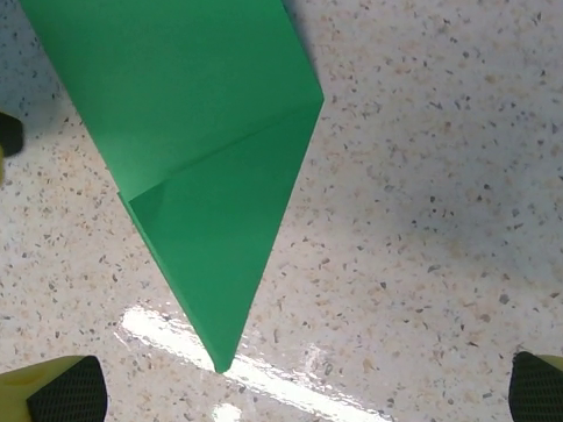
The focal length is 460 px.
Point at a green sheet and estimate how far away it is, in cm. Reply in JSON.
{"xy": [162, 24], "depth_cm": 18.0}
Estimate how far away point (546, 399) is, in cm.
8.1
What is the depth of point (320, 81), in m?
0.196
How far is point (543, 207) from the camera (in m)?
0.173
